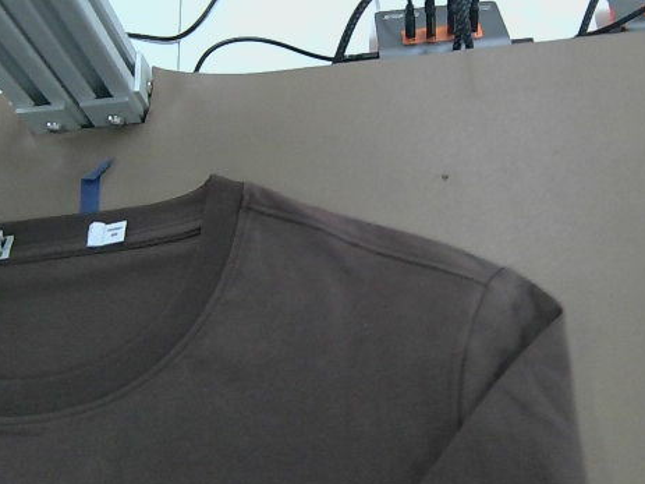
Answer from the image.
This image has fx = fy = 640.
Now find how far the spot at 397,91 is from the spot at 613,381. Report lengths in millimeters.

172

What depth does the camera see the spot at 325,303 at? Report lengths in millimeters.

286

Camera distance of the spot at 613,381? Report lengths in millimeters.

259

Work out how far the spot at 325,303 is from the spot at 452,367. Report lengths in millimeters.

61

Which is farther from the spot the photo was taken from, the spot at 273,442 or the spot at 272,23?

spot at 272,23

